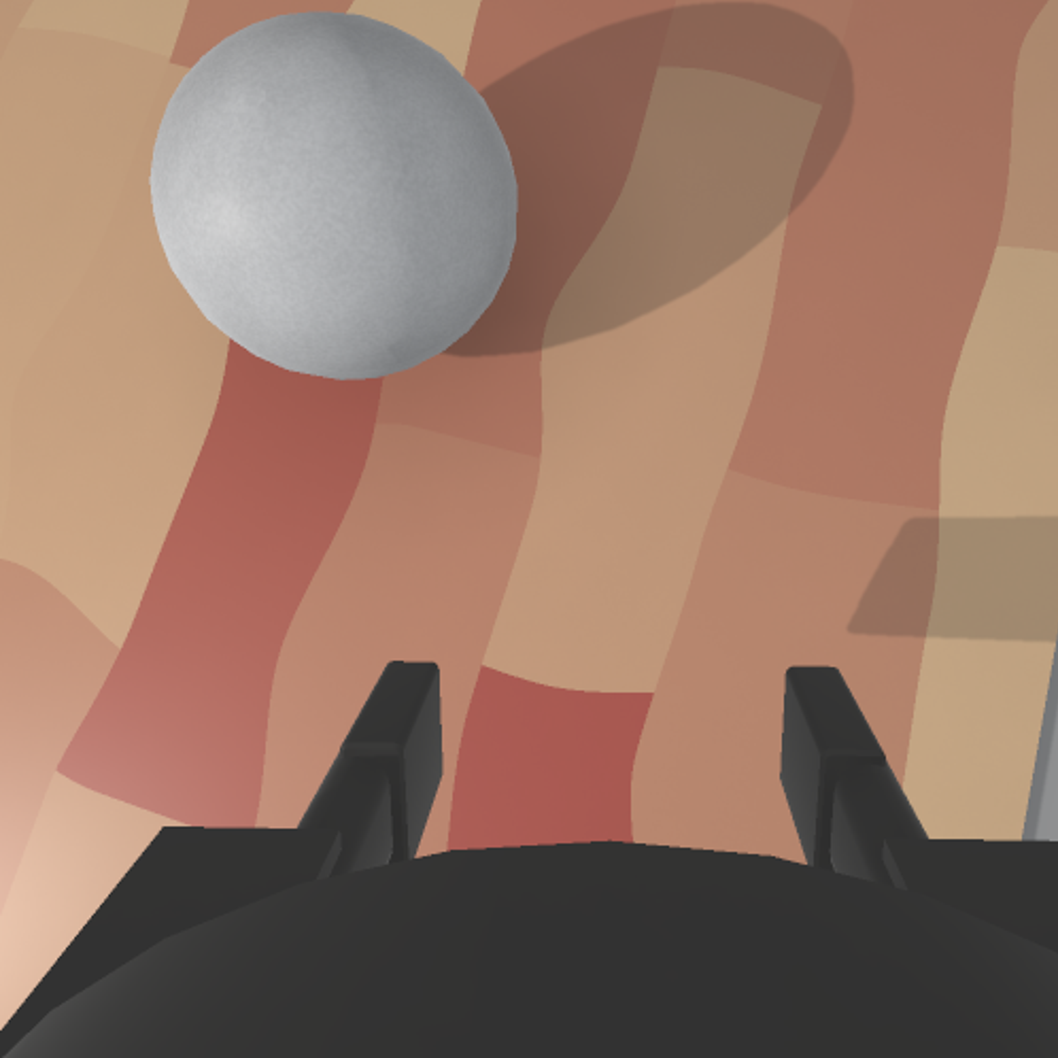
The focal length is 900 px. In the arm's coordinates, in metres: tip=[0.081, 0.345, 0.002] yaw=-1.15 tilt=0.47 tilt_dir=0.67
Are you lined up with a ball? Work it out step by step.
Ball: pixel (334, 194)
Spot straight below the gripper: (645, 710)
Offset right in the image ≈ -0.042 m
Offset up in the image ≈ 0.079 m
Image right, in the arm's axes = (cos(yaw), sin(yaw)) = (cos(-1.15), sin(-1.15)) = (0.408, -0.913)
Image up, in the arm's axes = (-sin(yaw), cos(yaw)) = (0.913, 0.408)
Move = offset right * image right + offset up * image up = -0.042 * (0.408, -0.913) + 0.079 * (0.913, 0.408) = (0.055, 0.071) m
Target = tip + move = (0.081, 0.345) + (0.055, 0.071) = (0.136, 0.416) m
Length of the move = sqrt(0.055^2 + 0.071^2) = 0.090 m
Lined up (within 0.02 m)? 0.090 >= 0.02, so no
